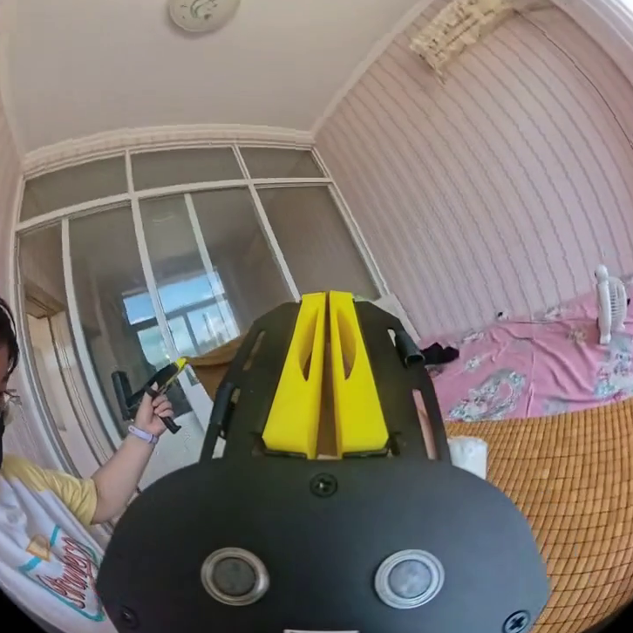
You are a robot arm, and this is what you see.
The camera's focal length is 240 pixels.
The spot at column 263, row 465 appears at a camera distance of 5.1 centimeters.
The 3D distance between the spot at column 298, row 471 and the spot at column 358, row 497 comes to 1.5 centimeters.
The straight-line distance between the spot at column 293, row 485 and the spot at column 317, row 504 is 0.7 centimeters.
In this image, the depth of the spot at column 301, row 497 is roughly 4.6 centimeters.
